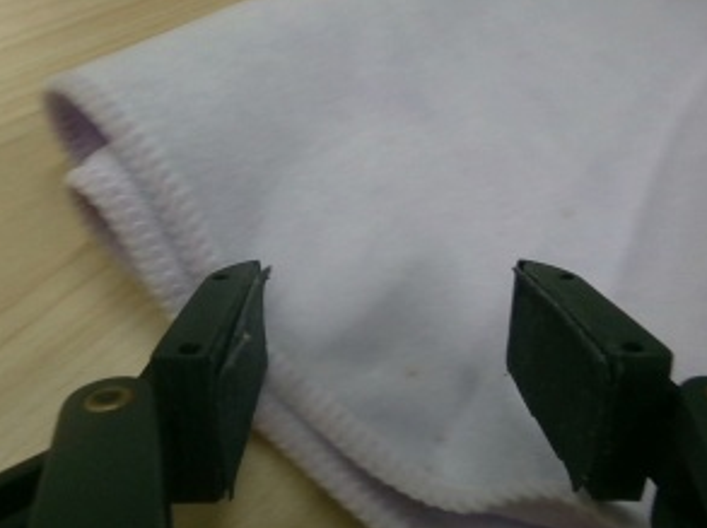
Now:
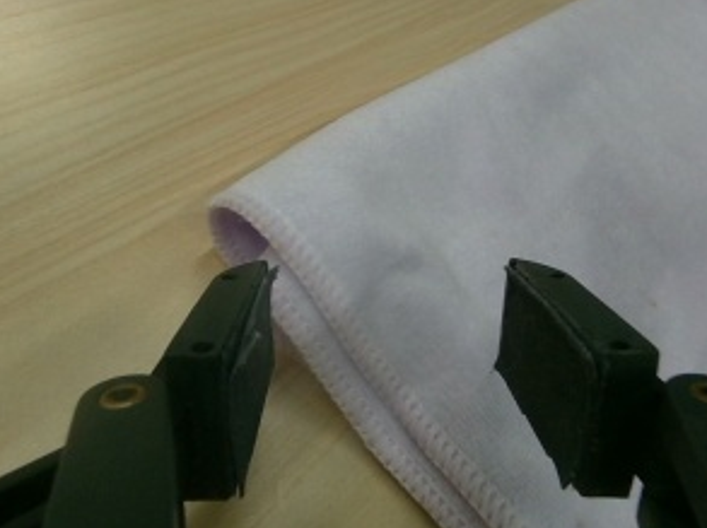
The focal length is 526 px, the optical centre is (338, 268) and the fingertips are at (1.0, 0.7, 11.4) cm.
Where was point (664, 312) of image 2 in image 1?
[579, 221]
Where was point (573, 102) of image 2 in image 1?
[493, 10]
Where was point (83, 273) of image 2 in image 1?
out of view
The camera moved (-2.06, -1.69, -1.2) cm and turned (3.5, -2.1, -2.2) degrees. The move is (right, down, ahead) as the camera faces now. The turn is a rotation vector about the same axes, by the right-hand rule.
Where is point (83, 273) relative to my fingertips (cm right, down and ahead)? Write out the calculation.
Same point in image 1: out of view, so can't triangulate
Depth: about 13.4 cm
Right of the camera = (x - centre x) * depth / focal length = (83 - 338) * 13.4 / 526 = -6.5 cm
Down from the camera = (y - centre y) * depth / focal length = (273 - 268) * 13.4 / 526 = 0.1 cm
From the fingertips = (right, down, depth) - fingertips = (-6.5, 0.1, 13.4) - (1.0, 0.7, 11.4) = (-7.5, -0.6, 2.0) cm
Between the fingers? no
